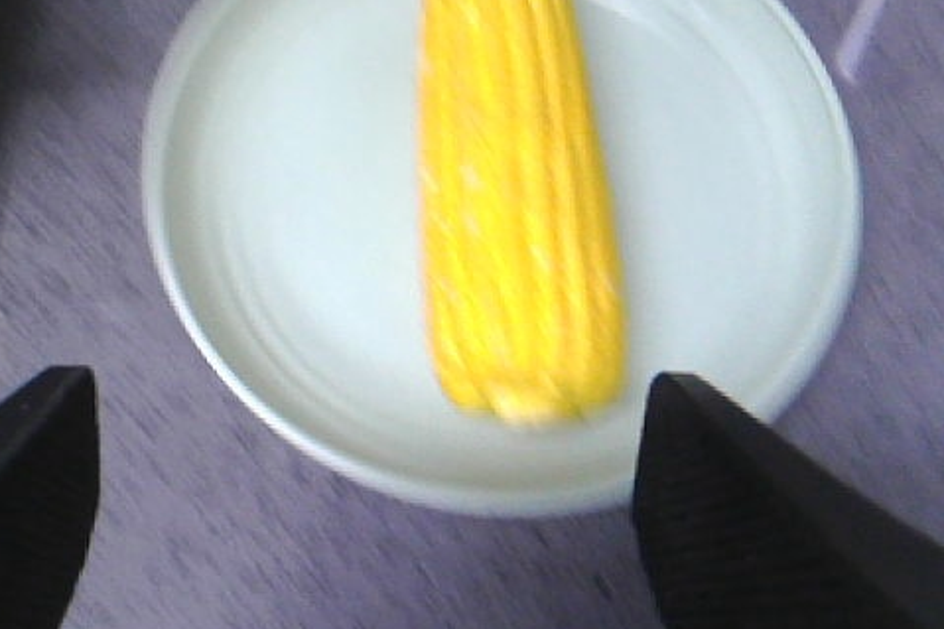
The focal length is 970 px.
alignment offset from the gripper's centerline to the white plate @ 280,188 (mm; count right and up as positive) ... (-28, -32)
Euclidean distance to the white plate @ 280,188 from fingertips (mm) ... 179
